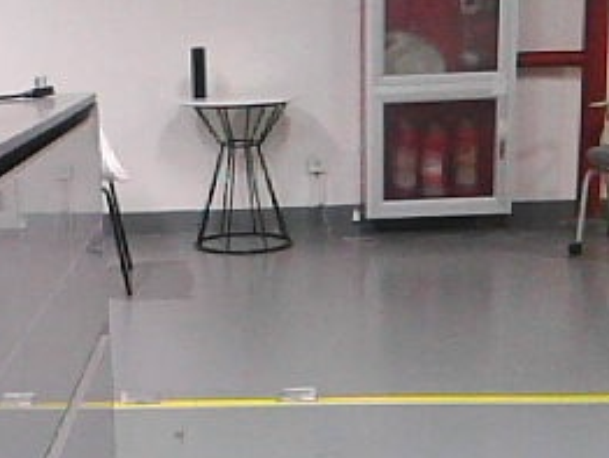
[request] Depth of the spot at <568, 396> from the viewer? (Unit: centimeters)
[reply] The spot at <568, 396> appears at a camera distance of 318.7 cm.
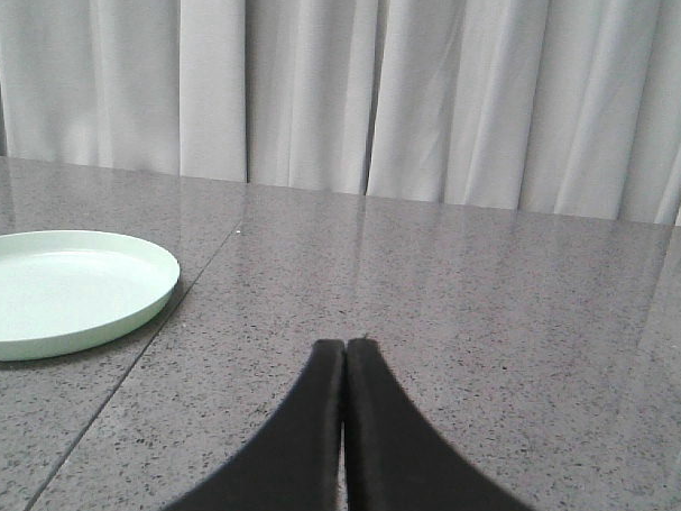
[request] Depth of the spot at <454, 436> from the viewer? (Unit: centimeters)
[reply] The spot at <454, 436> appears at a camera distance of 31.1 cm.
